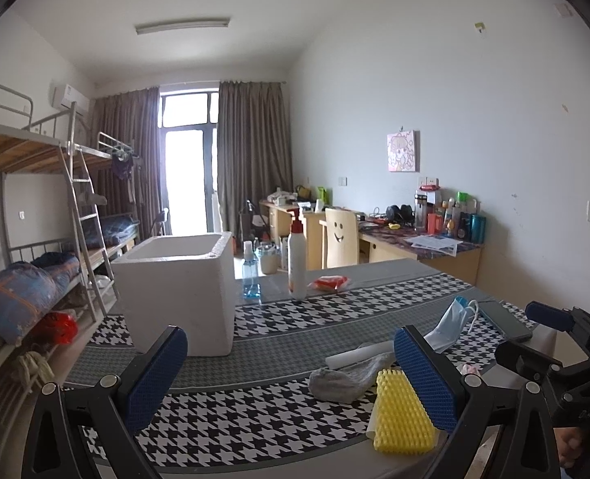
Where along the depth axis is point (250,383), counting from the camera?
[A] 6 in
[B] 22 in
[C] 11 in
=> [C] 11 in
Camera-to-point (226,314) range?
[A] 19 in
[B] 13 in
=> [B] 13 in
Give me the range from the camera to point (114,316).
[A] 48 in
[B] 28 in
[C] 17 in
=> [C] 17 in
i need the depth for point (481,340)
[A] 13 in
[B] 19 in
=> [A] 13 in
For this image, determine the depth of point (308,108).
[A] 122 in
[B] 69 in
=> [A] 122 in
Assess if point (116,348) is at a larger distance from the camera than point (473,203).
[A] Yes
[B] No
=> [B] No
